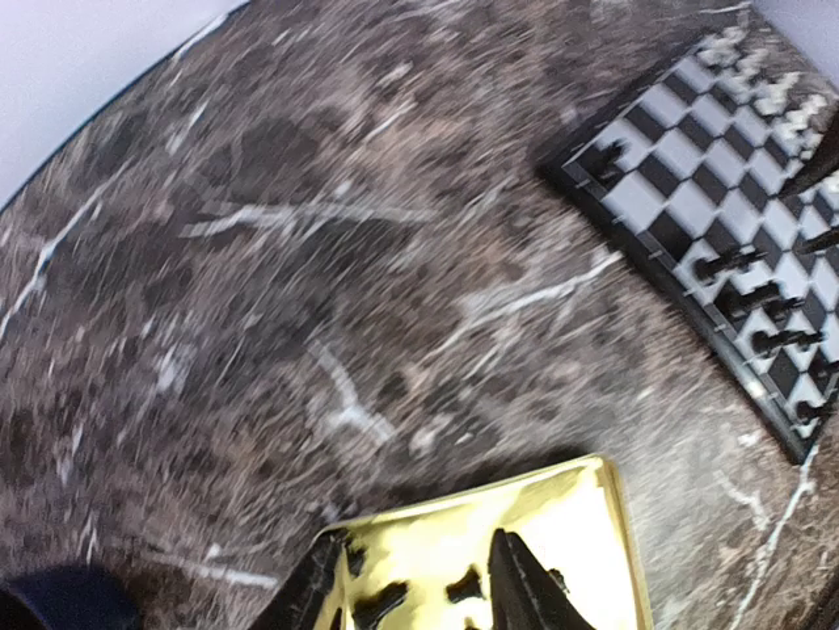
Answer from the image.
The gripper tips — how far from the dark blue mug near (62,597)? -> 23.1 centimetres
The gripper tips — how far from the board near (679,169)? -> 29.6 centimetres
The gripper tips — how far from the gold tray near (566,511)? -> 17.2 centimetres
